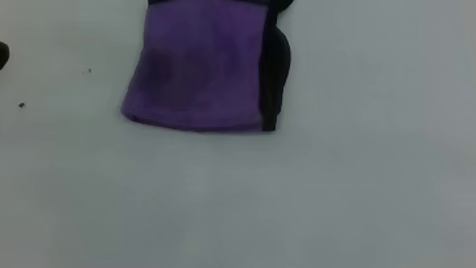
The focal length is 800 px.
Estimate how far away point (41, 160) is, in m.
0.560
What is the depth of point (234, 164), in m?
0.552
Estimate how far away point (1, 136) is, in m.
0.572
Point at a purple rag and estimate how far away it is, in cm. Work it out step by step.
Pixel: (211, 71)
Edges: (144, 44), (288, 60)
Span in pixels = √((288 - 144)² + (60 - 44)²) = 145 px
Physical span ≈ 10.8 cm
Distance from the camera = focal length × physical span / span in pixels = 800 × 10.8 / 145 = 59.6 cm
